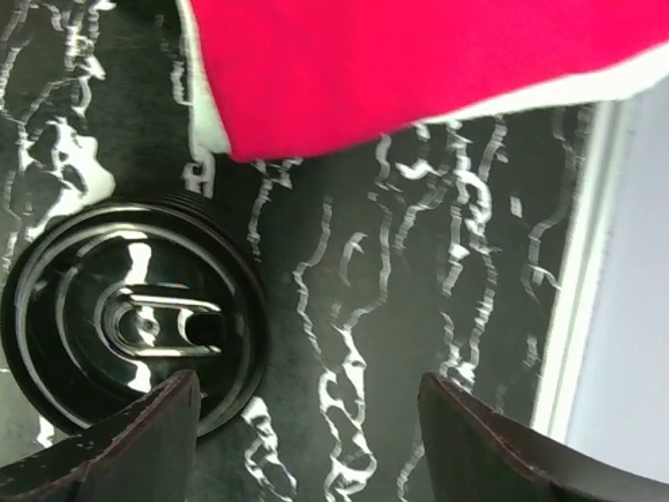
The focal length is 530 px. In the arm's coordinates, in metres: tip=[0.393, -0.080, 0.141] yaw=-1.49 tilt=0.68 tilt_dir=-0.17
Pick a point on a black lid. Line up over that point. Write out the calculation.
Black lid: at (134, 293)
Where the gripper would land: (261, 300)
Gap right in the image ≈ -0.053 m
Gap up in the image ≈ 0.019 m
Image right, in the arm's axes = (cos(yaw), sin(yaw)) = (cos(-1.49), sin(-1.49)) = (0.081, -0.997)
Image up, in the arm's axes = (-sin(yaw), cos(yaw)) = (0.997, 0.081)
Move = gap right · image right + gap up · image up = -0.053 · (0.081, -0.997) + 0.019 · (0.997, 0.081) = (0.015, 0.054) m
New position = tip + move = (0.393, -0.080) + (0.015, 0.054) = (0.408, -0.026) m
Length of the move = √(0.015² + 0.054²) = 0.056 m
Lined up to begin with (within 0.02 m)? 0.056 ≥ 0.02, so no
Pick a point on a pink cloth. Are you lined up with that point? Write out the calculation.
Pink cloth: at (318, 68)
Where the gripper would land: (261, 300)
Gap right in the image ≈ 0.017 m
Gap up in the image ≈ 0.099 m
Image right, in the arm's axes = (cos(yaw), sin(yaw)) = (cos(-1.49), sin(-1.49)) = (0.081, -0.997)
Image up, in the arm's axes = (-sin(yaw), cos(yaw)) = (0.997, 0.081)
Move = gap right · image right + gap up · image up = 0.017 · (0.081, -0.997) + 0.099 · (0.997, 0.081) = (0.100, -0.009) m
New position = tip + move = (0.393, -0.080) + (0.100, -0.009) = (0.493, -0.089) m
Length of the move = √(0.100² + (-0.009)²) = 0.100 m
Lined up (within 0.02 m)? 0.100 ≥ 0.02, so no
